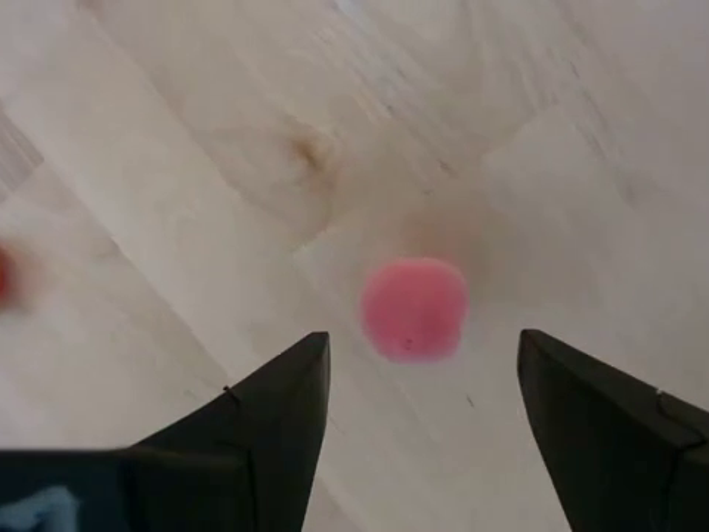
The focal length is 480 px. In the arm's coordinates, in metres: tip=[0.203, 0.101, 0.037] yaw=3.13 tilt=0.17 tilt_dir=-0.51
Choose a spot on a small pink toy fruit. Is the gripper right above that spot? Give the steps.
Small pink toy fruit: at (415, 290)
Going straight down, the gripper lands at: (430, 298)
Error right in the picture ≈ -0.004 m
Error up in the picture ≈ 0.002 m
Picture right, in the arm's axes = (cos(yaw), sin(yaw)) = (cos(3.13), sin(3.13)) = (-1.000, 0.012)
Picture up, in the arm's axes = (-sin(yaw), cos(yaw)) = (-0.012, -1.000)
Move = error right * picture right + error up * picture up = -0.004 * (-1.000, 0.012) + 0.002 * (-0.012, -1.000) = (0.004, -0.002) m
New position = tip + move = (0.203, 0.101) + (0.004, -0.002) = (0.207, 0.099) m
Distance to move = sqrt(0.004^2 + (-0.002)^2) = 0.004 m
Lined up (within 0.02 m)? 0.004 < 0.02, so yes
